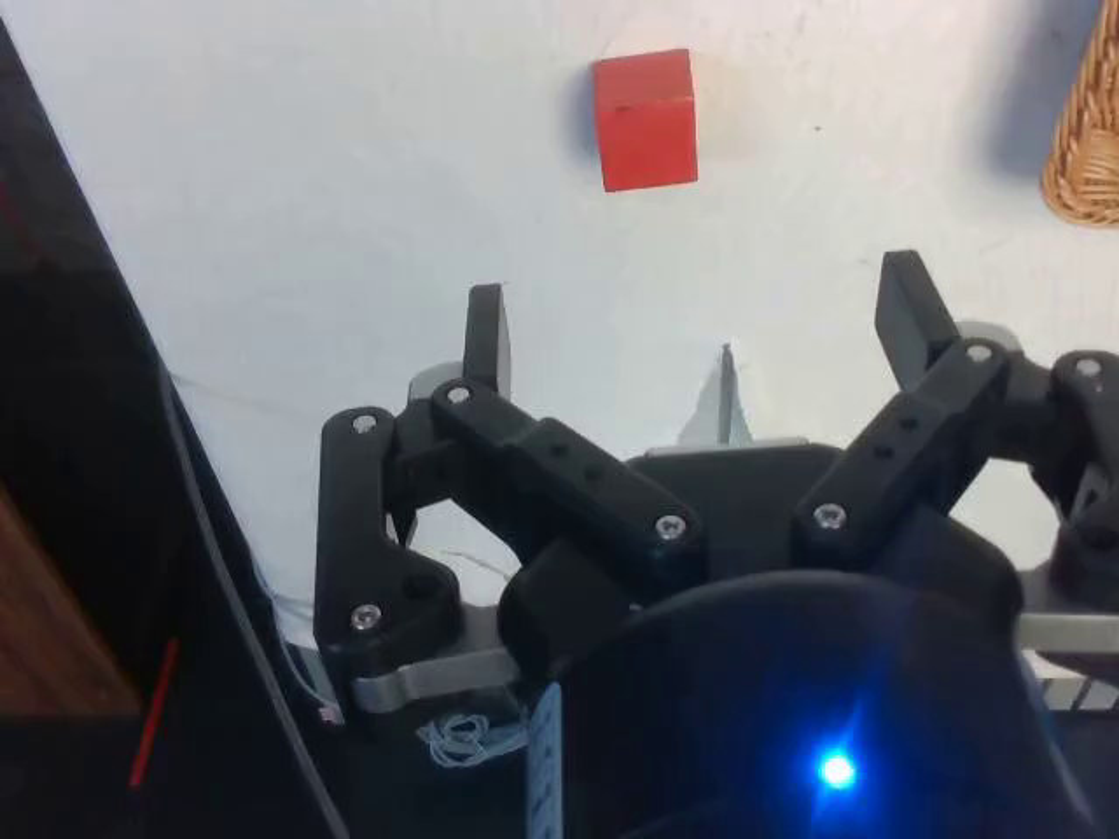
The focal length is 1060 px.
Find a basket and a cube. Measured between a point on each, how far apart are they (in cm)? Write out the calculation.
Basket: at (1088, 137), depth ≈ 53.4 cm
Cube: at (644, 116), depth ≈ 52.4 cm
Offset in the image plane ≈ 22.2 cm
Depth offset = 53.4 − 52.4 = 1.0 cm
Straight-line distance = √(offset in the image plane² + depth offset²) = √(22.2² + 1.0²) = 22.2 cm
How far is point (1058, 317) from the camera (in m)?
0.676
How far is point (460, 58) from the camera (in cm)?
56.2
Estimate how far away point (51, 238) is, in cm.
148.7
